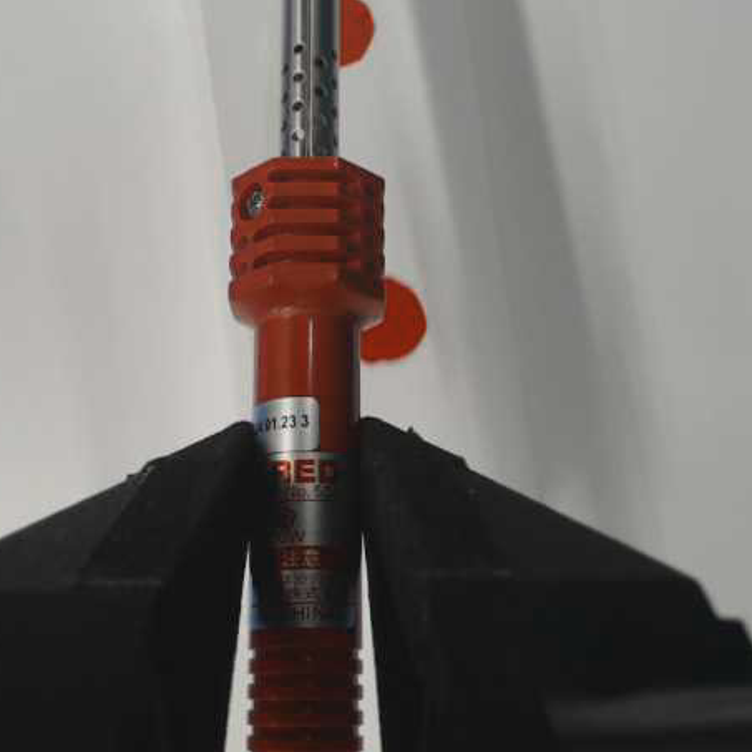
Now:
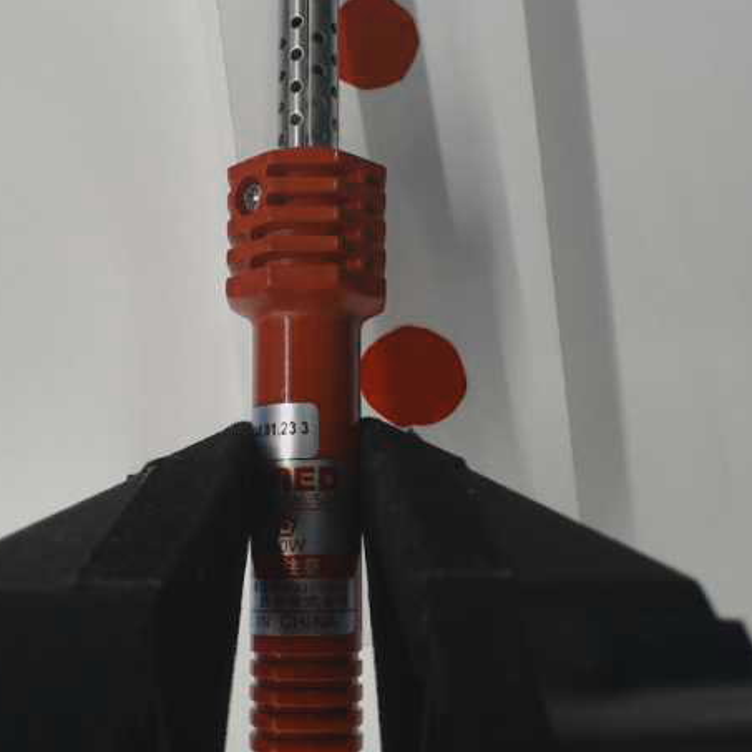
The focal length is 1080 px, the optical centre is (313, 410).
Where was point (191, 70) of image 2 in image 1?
[179, 71]
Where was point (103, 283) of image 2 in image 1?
[103, 257]
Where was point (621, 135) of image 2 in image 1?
[558, 116]
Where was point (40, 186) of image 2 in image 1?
[47, 174]
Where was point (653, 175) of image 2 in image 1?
[587, 150]
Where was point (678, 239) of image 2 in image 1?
[612, 205]
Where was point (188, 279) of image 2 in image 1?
[178, 252]
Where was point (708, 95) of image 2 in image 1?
[632, 80]
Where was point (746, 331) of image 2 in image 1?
[677, 284]
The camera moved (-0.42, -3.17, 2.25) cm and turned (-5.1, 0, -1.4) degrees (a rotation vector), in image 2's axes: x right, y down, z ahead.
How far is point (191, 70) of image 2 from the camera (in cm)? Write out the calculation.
Match in image 1: (179, 71)
Lens distortion: small
Corrected for the turn = (179, 71) rotated by (5.1, 0, 1.4) degrees = (184, -41)
Parallax in y = -41 - 70 = -111 px
Pixels from centre = -41 - 410 = -451 px
Depth = (focal length · move down - pixels from centre · move ahead) / parallax = (1080 · (-3.17) - (-451) · 2.25) / (-111) = (-3423.6 - (-1014.75)) / (-111) = -2408.85 / (-111) = 21.7 cm
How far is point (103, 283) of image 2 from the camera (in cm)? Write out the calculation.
Match in image 1: (103, 257)
Lens distortion: small
Corrected for the turn = (103, 257) rotated by (5.1, 0, 1.4) degrees = (104, 152)
Parallax in y = 152 - 283 = -131 px
Pixels from centre = 152 - 410 = -258 px
Depth = (focal length · move down - pixels from centre · move ahead) / parallax = (1080 · (-3.17) - (-258) · 2.25) / (-131) = (-3423.6 - (-580.5)) / (-131) = -2843.1 / (-131) = 21.7 cm
